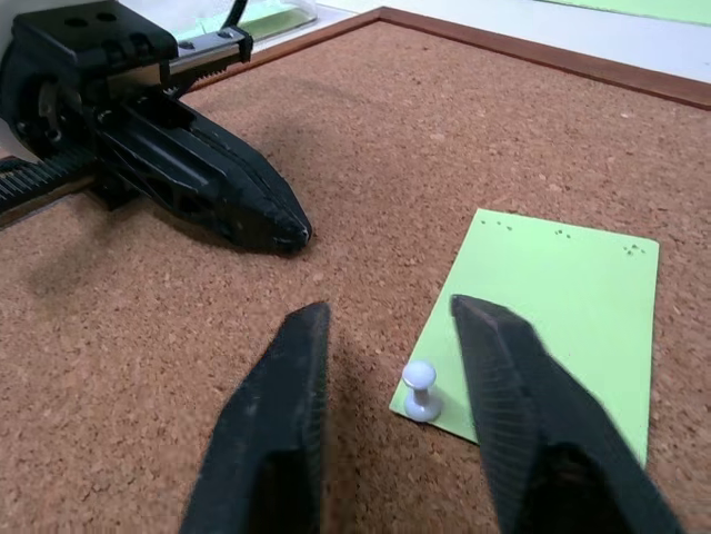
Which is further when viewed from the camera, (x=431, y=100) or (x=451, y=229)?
(x=431, y=100)

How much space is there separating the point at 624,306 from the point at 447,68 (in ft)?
0.538

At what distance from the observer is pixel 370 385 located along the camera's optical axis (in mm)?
105

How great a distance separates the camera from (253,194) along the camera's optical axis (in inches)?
5.18

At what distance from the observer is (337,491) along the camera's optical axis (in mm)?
89

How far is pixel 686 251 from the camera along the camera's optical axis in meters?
0.120

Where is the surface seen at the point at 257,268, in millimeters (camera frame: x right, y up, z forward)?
(-29, 0, 138)

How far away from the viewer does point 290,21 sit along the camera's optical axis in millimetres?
345

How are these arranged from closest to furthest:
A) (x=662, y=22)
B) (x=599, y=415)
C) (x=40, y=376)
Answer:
(x=599, y=415)
(x=40, y=376)
(x=662, y=22)

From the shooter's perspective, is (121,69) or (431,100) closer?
(121,69)

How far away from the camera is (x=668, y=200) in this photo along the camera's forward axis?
0.136 m

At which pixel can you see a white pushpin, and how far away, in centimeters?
(421, 389), 8.9 centimeters

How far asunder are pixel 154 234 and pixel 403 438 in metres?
0.115

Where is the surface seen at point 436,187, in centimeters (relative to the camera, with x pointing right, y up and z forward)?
(3.1, 2.9, 15.5)

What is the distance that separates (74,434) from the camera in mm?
105

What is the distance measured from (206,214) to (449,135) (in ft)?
0.337

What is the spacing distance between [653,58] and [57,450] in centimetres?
31.1

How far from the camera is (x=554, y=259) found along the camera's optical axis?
124 mm
